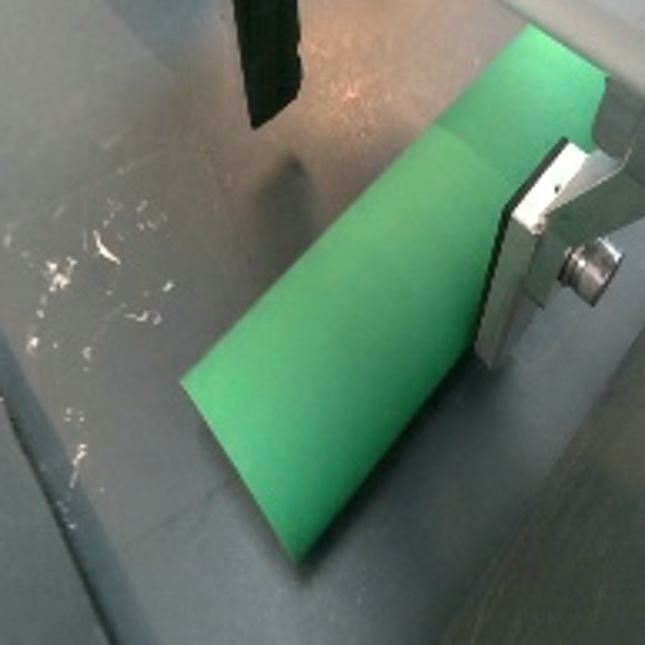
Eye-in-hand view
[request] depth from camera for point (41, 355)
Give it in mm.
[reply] 159
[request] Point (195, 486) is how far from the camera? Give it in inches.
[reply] 5.5
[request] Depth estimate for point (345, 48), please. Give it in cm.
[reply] 19.7
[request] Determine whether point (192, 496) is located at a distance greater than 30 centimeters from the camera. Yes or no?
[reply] No.
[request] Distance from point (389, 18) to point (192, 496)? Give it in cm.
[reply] 15.2
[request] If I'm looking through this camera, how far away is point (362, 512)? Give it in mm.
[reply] 131
